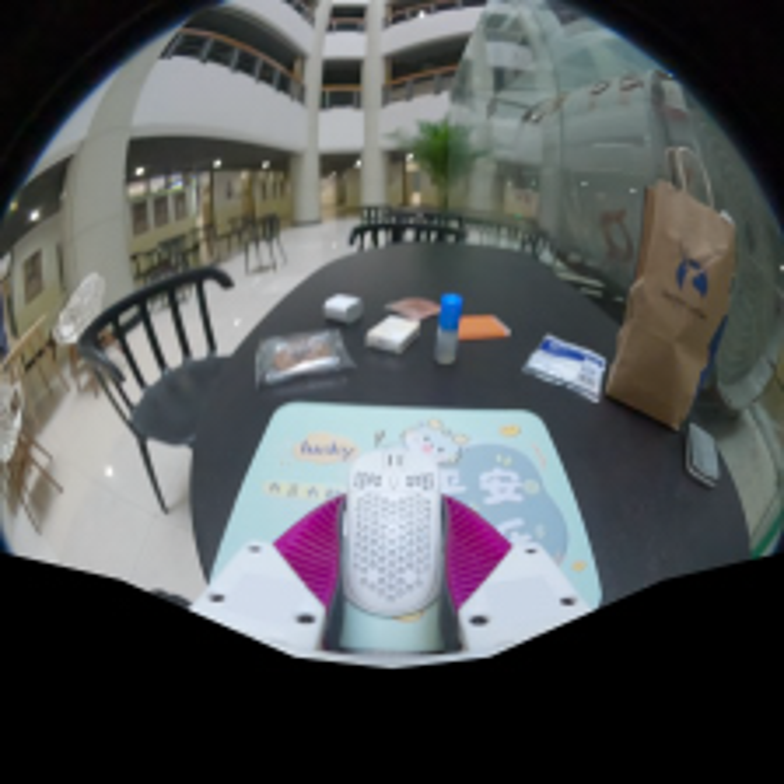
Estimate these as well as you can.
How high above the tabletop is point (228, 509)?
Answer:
0.0 centimeters
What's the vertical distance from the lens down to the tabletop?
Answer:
18.9 centimeters
